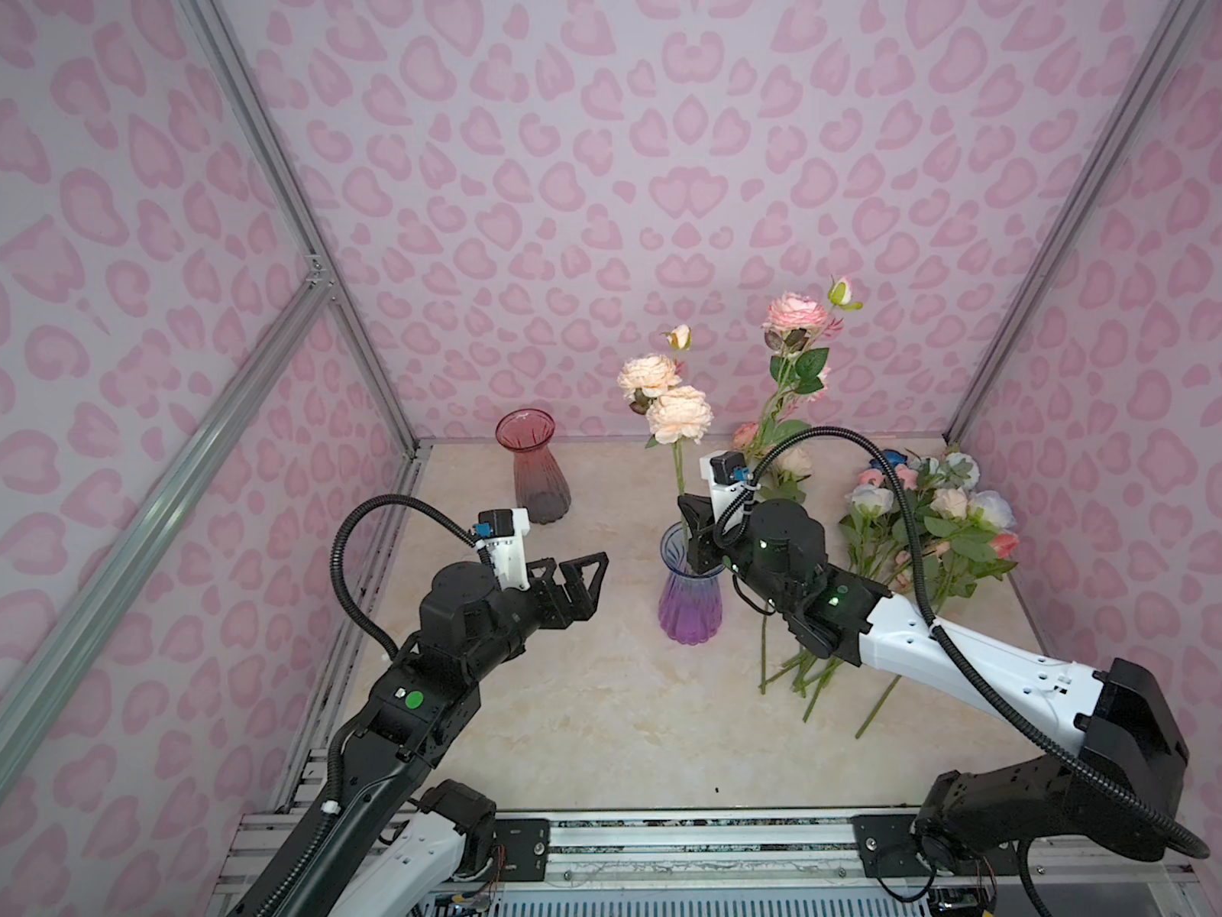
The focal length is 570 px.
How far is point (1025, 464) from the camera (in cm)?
104.6
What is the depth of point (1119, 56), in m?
0.750
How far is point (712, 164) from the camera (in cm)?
86.1
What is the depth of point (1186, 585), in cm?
74.9
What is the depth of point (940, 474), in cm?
110.7
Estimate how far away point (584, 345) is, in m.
1.091
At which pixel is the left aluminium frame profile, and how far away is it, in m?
(309, 296), 0.893 m
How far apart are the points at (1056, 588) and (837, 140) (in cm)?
81.3
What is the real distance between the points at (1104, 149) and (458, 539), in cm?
102.4
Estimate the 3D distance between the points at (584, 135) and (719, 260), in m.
0.284
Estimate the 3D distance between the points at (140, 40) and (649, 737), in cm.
105.7
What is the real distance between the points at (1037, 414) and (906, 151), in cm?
51.0
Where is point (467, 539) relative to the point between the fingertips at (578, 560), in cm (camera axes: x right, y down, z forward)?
-10.4, -3.7, -11.1
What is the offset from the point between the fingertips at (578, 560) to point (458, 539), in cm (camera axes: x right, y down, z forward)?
-11.1, -3.7, -11.7
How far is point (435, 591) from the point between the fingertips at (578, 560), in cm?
22.5
